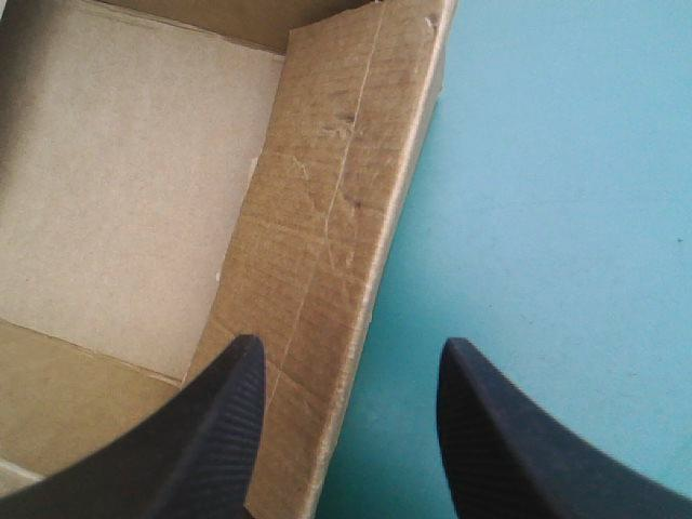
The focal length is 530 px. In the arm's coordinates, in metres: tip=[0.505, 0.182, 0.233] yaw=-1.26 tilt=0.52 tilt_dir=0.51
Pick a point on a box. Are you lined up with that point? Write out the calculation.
Box: at (205, 175)
Where the gripper would land: (378, 341)
Gap right in the picture ≈ -0.089 m
Gap up in the picture ≈ 0.082 m
Picture right, in the arm's axes = (cos(yaw), sin(yaw)) = (cos(-1.26), sin(-1.26)) = (0.306, -0.952)
Picture up, in the arm's axes = (-sin(yaw), cos(yaw)) = (0.952, 0.306)
Move = gap right × picture right + gap up × picture up = -0.089 × (0.306, -0.952) + 0.082 × (0.952, 0.306) = (0.051, 0.110) m
Goal = tip + move = (0.505, 0.182) + (0.051, 0.110) = (0.556, 0.292) m
Distance to move = √(0.051² + 0.110²) = 0.121 m
Lined up (within 0.02 m)? 0.121 ≥ 0.02, so no
